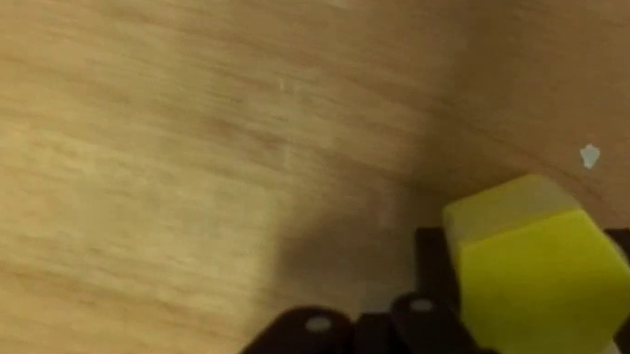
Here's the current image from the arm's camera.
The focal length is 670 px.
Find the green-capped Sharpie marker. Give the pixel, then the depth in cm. I can't see the green-capped Sharpie marker here.
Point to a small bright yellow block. (549,291)
